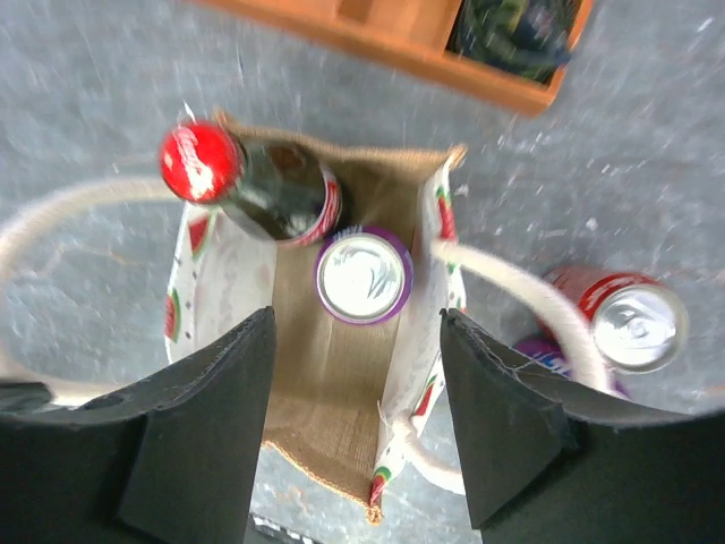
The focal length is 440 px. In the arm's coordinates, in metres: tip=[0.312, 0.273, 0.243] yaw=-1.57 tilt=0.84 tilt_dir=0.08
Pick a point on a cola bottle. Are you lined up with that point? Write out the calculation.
Cola bottle: pixel (273, 187)
Where the gripper would land if it went straight down: (377, 289)
Error right in the image ≈ -0.042 m
Error up in the image ≈ 0.052 m
Image right, in the arm's axes = (cos(yaw), sin(yaw)) = (cos(-1.57), sin(-1.57)) = (0.001, -1.000)
Image up, in the arm's axes = (-sin(yaw), cos(yaw)) = (1.000, 0.001)
Move = error right * image right + error up * image up = -0.042 * (0.001, -1.000) + 0.052 * (1.000, 0.001) = (0.052, 0.042) m
New position = tip + move = (0.312, 0.273) + (0.052, 0.042) = (0.364, 0.315) m
Distance to move = sqrt(0.052^2 + 0.042^2) = 0.067 m
Lined up (within 0.02 m)? 0.067 >= 0.02, so no
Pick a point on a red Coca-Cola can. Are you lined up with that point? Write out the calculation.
Red Coca-Cola can: pixel (638, 317)
Where the gripper would land if it went straight down: (377, 289)
Error right in the image ≈ 0.155 m
Error up in the image ≈ -0.016 m
Image right, in the arm's axes = (cos(yaw), sin(yaw)) = (cos(-1.57), sin(-1.57)) = (0.001, -1.000)
Image up, in the arm's axes = (-sin(yaw), cos(yaw)) = (1.000, 0.001)
Move = error right * image right + error up * image up = 0.155 * (0.001, -1.000) + (-0.016) * (1.000, 0.001) = (-0.016, -0.155) m
New position = tip + move = (0.312, 0.273) + (-0.016, -0.155) = (0.296, 0.118) m
Distance to move = sqrt((-0.016)^2 + (-0.155)^2) = 0.156 m
Lined up (within 0.02 m)? 0.156 >= 0.02, so no
